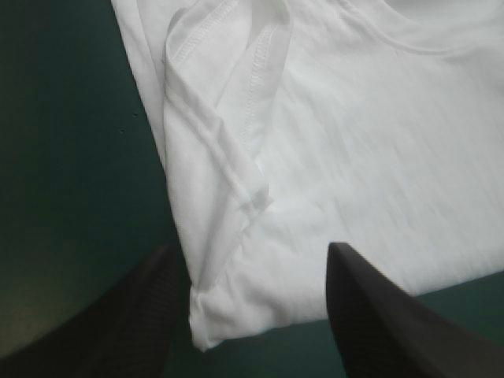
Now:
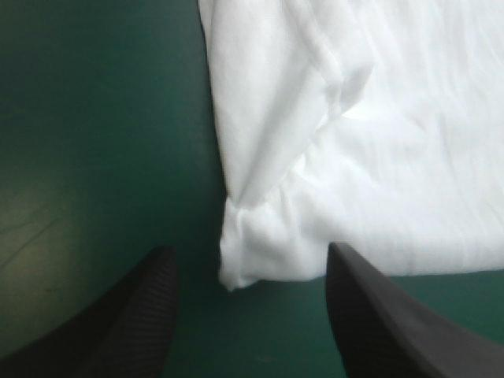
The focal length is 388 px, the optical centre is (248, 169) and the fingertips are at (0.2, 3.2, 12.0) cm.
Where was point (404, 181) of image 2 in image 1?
[315, 249]
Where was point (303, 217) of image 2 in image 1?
[244, 290]
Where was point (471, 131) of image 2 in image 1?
[358, 206]
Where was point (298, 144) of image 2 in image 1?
[229, 244]
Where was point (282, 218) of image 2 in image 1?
[229, 294]
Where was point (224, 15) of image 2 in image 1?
[172, 165]
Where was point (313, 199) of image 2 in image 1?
[248, 277]
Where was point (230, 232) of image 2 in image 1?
[194, 310]
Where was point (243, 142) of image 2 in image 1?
[196, 246]
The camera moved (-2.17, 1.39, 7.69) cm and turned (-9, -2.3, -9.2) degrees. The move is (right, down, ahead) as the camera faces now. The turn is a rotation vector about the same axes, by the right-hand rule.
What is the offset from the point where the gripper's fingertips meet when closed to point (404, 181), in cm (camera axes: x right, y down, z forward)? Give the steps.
In image 1: (315, 249)
Lens distortion: small
Without the rotation = (315, 249) rotated by (9, 2.3, 9.2) degrees = (321, 198)
Disparity in x = 321 − 404 = -83 px
Pixels from centre = 321 − 248 = 73 px
Depth = (focal length × move right − pixels from centre × move ahead) ÷ disparity = (388 × (-2.17) − 73 × 7.69) ÷ (-83) = (-841.96 − 561.37) ÷ (-83) = -1403.33 ÷ (-83) = 16.9 cm
Right of the camera = (x − centre x) × depth ÷ focal length = (404 − 248) × 16.9 ÷ 388 = 6.8 cm
Down from the camera = (y − centre y) × depth ÷ focal length = (181 − 169) × 16.9 ÷ 388 = 0.5 cm
Offset = (right, down, depth) − fingertips = (6.8, 0.5, 16.9) − (0.2, 3.2, 12.0) = (6.6, -2.7, 4.9) cm
Between the fingers? no
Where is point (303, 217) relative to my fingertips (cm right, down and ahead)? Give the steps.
In image 1: (244, 290)
Lens distortion: small
Without the rotation = (244, 290) rotated by (9, 2.3, 9.2) degrees = (246, 225)
Disparity in x = 246 − 303 = -57 px
Pixels from centre = 246 − 248 = -2 px
Depth = (focal length × move right − pixels from centre × move ahead) ÷ disparity = (388 × (-2.17) − (-2) × 7.69) ÷ (-57) = (-841.96 − (-15.38)) ÷ (-57) = -826.58 ÷ (-57) = 14.5 cm
Right of the camera = (x − centre x) × depth ÷ focal length = (303 − 248) × 14.5 ÷ 388 = 2.1 cm
Down from the camera = (y − centre y) × depth ÷ focal length = (217 − 169) × 14.5 ÷ 388 = 1.8 cm
Offset = (right, down, depth) − fingertips = (2.1, 1.8, 14.5) − (0.2, 3.2, 12.0) = (1.9, -1.4, 2.5) cm
Between the fingers? no
